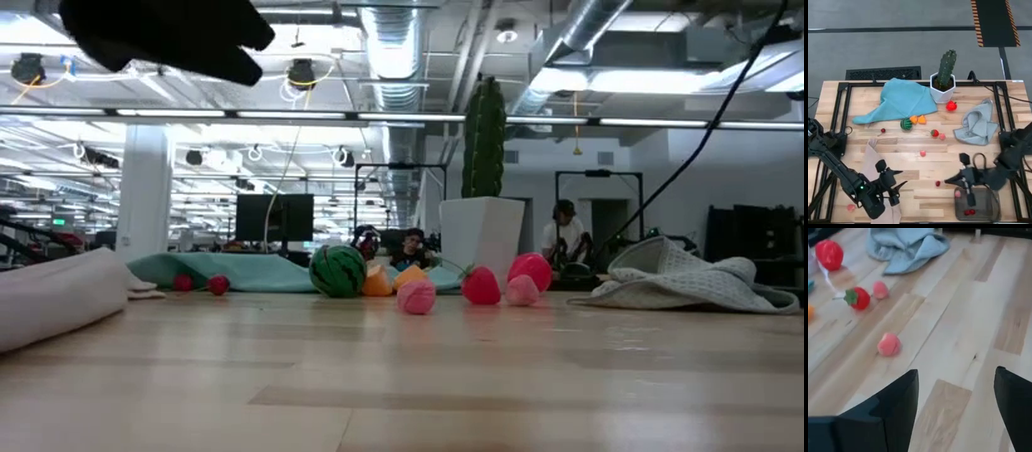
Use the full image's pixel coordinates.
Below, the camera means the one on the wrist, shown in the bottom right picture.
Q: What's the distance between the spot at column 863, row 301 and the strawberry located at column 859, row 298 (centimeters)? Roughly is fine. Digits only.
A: 1
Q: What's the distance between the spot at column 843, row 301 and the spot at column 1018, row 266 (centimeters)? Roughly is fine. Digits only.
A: 36
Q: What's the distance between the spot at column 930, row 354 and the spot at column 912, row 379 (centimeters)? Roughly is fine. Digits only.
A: 20
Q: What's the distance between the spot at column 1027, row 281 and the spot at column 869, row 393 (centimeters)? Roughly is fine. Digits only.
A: 34
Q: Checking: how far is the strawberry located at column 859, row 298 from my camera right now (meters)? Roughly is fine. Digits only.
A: 0.35
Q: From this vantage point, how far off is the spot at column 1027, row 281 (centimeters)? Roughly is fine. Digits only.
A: 37
